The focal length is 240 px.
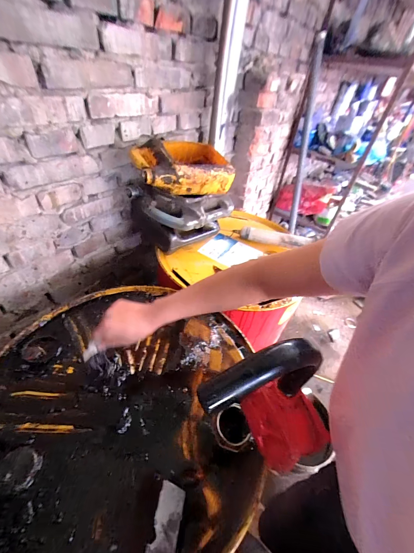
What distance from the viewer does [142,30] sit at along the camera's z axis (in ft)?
1.977

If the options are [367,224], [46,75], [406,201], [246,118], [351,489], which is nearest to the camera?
[406,201]

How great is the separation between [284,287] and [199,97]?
2.846ft

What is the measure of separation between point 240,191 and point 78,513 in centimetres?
127.1

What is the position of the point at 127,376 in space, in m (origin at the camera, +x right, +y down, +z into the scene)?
(-0.168, 0.211, 0.504)

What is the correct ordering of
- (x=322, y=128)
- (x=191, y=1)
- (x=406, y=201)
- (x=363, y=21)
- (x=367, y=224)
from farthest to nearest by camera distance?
(x=322, y=128) → (x=363, y=21) → (x=191, y=1) → (x=367, y=224) → (x=406, y=201)

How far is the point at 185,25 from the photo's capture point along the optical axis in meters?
0.776

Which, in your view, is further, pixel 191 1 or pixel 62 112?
pixel 191 1

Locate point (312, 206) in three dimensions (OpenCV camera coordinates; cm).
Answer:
(78.8, -52.3, 177.9)

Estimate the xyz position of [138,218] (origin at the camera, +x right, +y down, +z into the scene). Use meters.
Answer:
(-0.262, -0.224, 0.910)

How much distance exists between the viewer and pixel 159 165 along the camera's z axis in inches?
24.88

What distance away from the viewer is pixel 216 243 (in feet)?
2.986

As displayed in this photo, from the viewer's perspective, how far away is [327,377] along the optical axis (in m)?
1.477

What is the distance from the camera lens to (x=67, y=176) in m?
0.640

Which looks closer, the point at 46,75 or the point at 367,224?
the point at 367,224

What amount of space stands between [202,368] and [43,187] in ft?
1.977

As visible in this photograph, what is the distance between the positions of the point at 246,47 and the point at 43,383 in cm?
134.7

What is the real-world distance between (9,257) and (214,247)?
1.999 feet

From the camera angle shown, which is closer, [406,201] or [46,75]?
[406,201]

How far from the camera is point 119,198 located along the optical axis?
800 millimetres

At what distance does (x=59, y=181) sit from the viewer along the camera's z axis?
0.629 meters

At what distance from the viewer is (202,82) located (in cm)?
88.1

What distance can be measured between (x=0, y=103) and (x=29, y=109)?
0.168 ft
